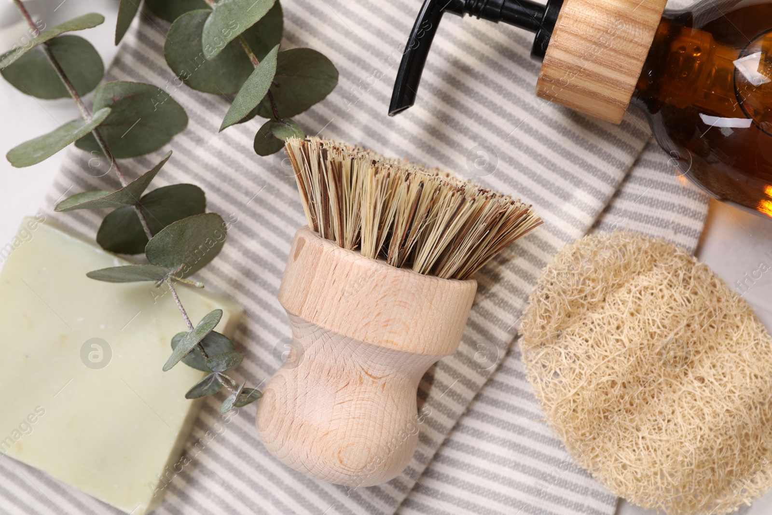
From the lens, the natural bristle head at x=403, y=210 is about 17 cm away.
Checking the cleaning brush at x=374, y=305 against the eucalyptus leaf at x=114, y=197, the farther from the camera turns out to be the eucalyptus leaf.
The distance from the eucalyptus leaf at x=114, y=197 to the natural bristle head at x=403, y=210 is 9 cm.
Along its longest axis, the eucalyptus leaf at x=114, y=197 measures 4 cm.
